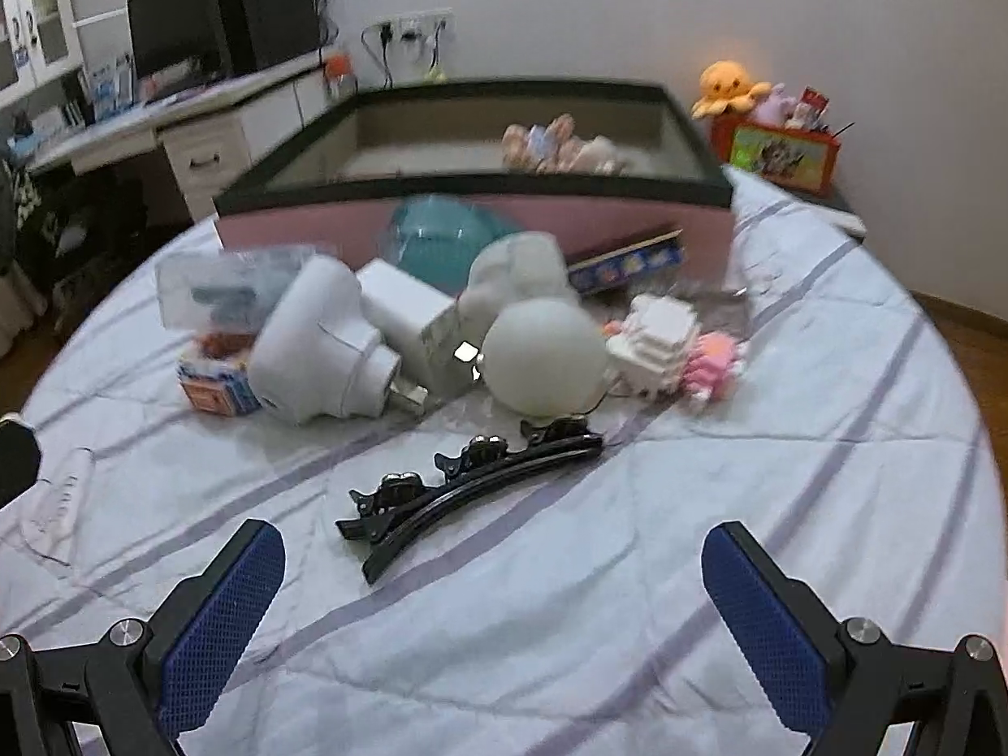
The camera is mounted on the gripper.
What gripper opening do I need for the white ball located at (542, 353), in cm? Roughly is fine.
Roughly 4 centimetres.
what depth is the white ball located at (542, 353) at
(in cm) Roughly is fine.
It's about 17 centimetres away.
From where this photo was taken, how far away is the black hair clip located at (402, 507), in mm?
154 millimetres from the camera.
